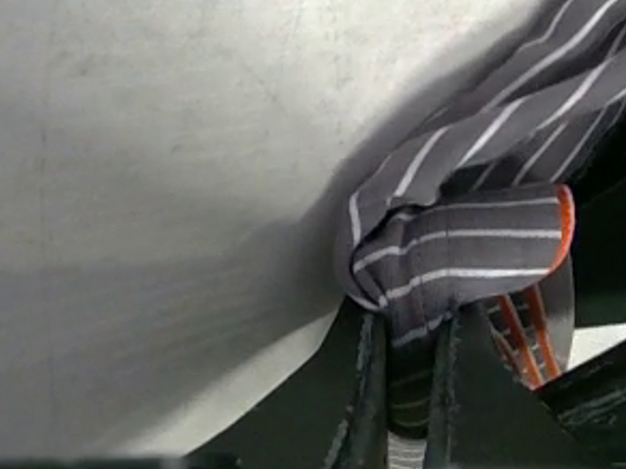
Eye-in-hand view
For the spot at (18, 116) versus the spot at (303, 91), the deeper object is the spot at (303, 91).
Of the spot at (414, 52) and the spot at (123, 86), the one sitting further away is the spot at (414, 52).
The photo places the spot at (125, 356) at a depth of 4.9 inches.
